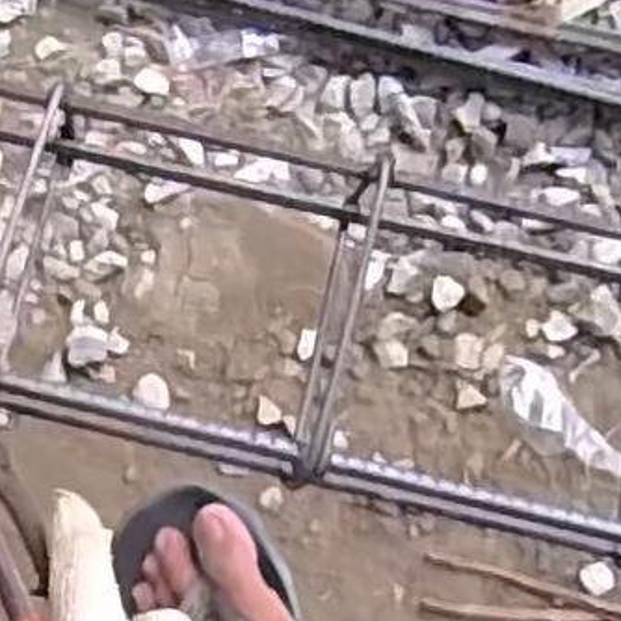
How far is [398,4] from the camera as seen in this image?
2.666 ft

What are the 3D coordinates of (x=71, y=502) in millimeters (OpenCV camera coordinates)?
(-98, 79, 495)

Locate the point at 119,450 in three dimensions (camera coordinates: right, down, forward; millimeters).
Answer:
(-119, 87, 753)

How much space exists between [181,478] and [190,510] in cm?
6.5

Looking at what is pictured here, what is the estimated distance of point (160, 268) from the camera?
0.778 metres

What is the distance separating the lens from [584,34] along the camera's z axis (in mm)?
806

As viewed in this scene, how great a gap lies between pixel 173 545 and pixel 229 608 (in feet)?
0.176

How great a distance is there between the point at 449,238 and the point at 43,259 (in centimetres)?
26.5

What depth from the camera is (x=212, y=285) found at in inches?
30.54

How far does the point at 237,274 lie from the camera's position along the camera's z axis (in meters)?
0.775

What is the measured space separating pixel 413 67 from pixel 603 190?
14.8 cm

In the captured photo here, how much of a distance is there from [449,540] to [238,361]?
0.166 m

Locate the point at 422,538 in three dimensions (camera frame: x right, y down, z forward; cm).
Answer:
(6.6, 13.7, 75.7)

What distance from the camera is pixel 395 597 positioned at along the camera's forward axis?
0.749 m

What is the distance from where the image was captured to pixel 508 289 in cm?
80.3

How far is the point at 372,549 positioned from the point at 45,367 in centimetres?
23.0

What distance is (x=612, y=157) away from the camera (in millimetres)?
818

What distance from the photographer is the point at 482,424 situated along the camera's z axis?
783 millimetres
